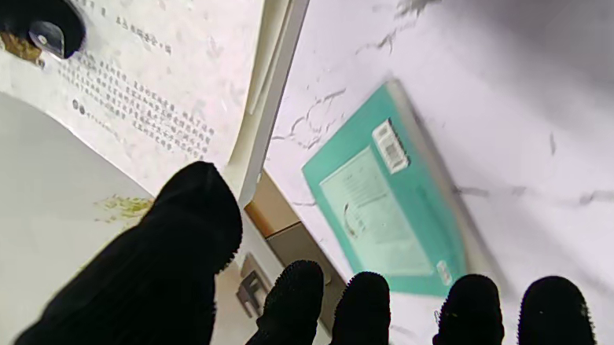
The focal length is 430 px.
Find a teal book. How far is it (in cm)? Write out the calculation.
Position in the image: (376, 178)
Opposite edges: (346, 121), (436, 294)
Apparent size = sqrt((436 - 346)**2 + (294 - 121)**2) = 195 px
True size ~ 14.3 cm
Distance = focal length * true size / apparent size = 430 * 14.3 / 195 = 31.5 cm
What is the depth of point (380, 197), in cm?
32.1
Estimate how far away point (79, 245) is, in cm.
73.3
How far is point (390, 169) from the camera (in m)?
0.290
